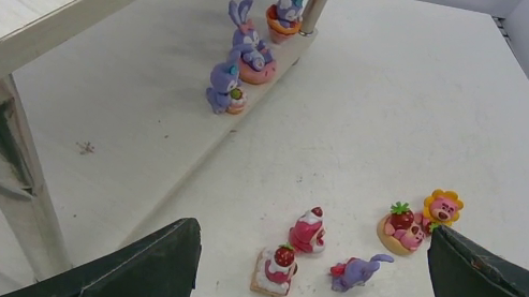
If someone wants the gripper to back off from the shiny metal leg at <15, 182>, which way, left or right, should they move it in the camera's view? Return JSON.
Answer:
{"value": "right"}
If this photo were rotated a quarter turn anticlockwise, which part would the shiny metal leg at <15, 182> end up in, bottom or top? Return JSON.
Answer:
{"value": "bottom"}
